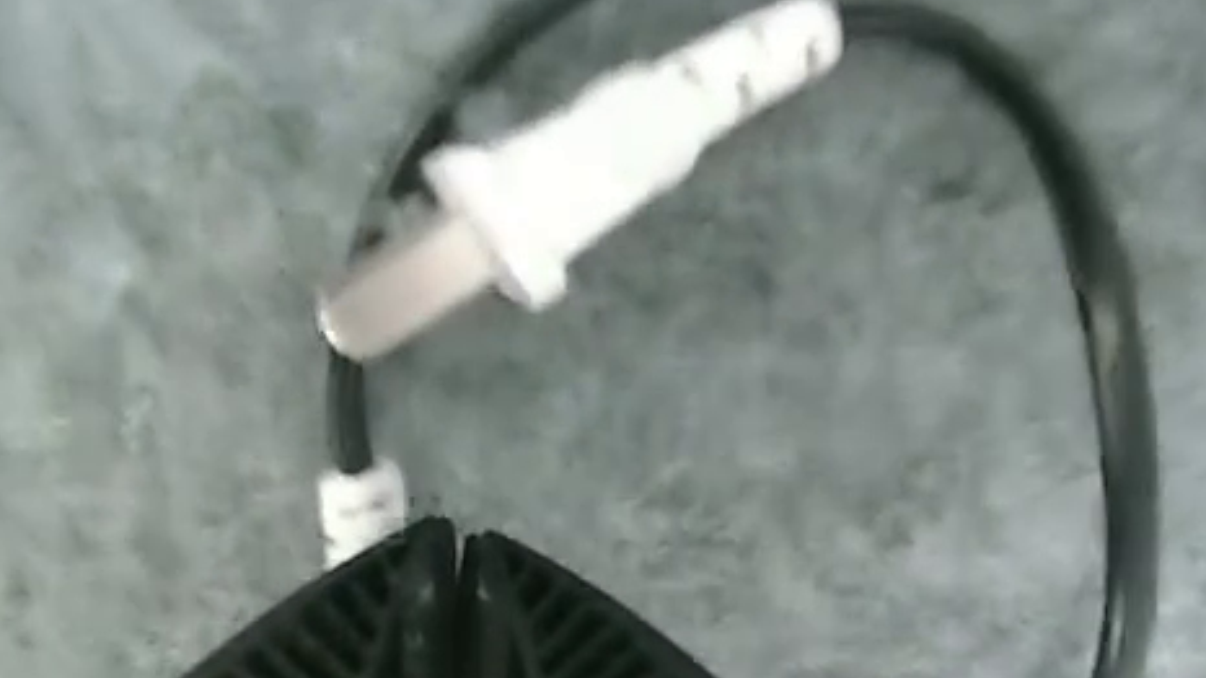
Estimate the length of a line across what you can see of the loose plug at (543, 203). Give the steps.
Real size: about 5.2 cm
Endpoints: (320, 302), (791, 95)
Size in the image = sqrt((791 - 320)^2 + (302 - 95)^2) = 514 px
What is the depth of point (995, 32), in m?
0.116
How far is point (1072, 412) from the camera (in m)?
0.133
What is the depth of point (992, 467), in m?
0.135
